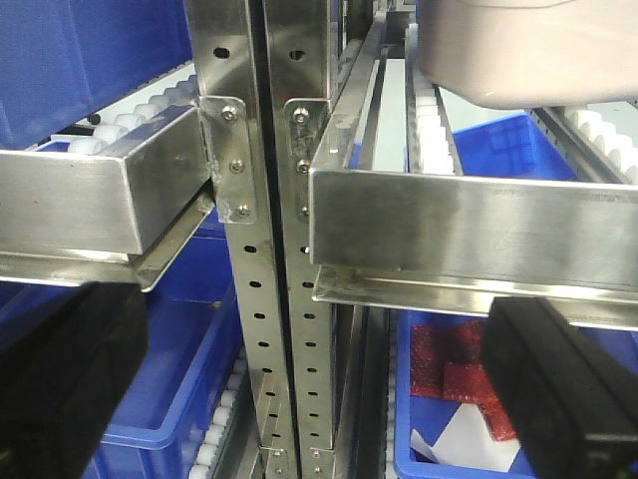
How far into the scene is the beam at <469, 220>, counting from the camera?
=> 0.285 m
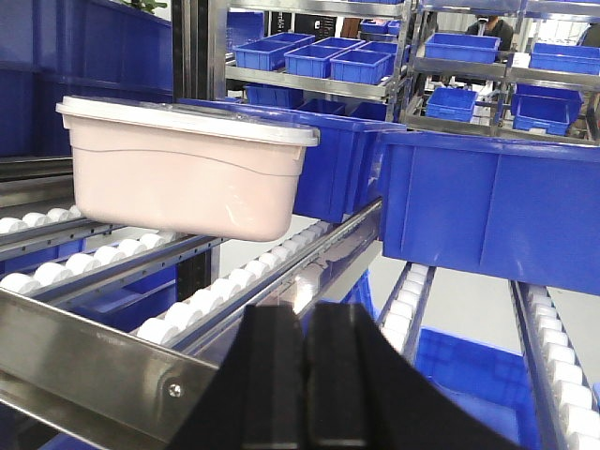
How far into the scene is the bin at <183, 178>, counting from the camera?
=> 0.543 m
